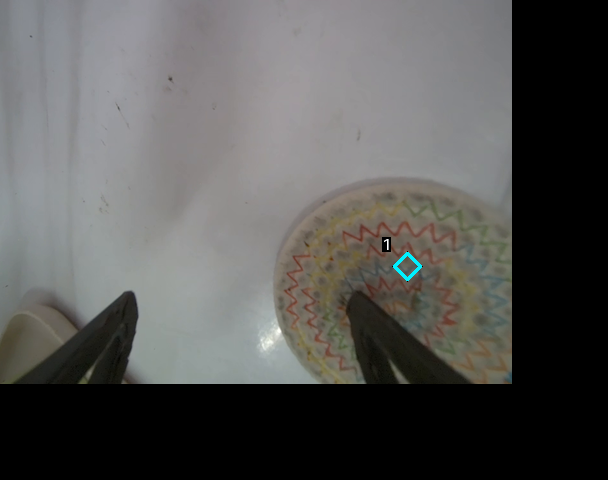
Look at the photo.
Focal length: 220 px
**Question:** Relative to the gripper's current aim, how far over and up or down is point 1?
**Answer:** 0.073 meters to the right and 0.015 meters up

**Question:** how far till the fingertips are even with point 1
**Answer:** 0.005 meters

